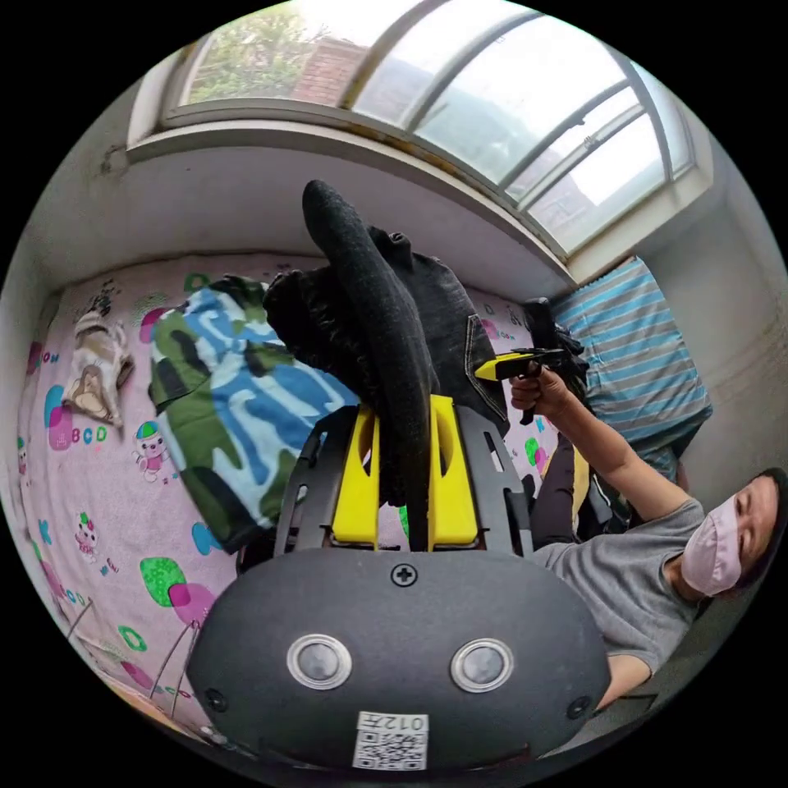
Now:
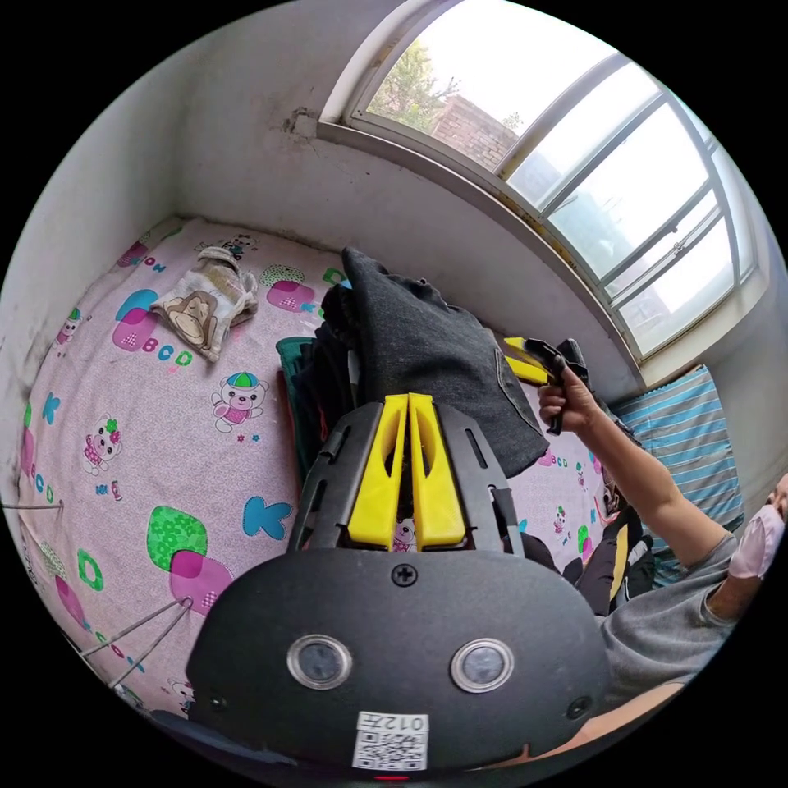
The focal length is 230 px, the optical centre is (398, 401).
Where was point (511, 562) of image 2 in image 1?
on the gripper
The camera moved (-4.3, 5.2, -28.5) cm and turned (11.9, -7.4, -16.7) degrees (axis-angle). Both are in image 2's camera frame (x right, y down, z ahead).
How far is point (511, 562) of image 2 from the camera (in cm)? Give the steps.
Same point in image 1: it moves with the camera, so can't triangulate
Depth ≈ 4.8 cm
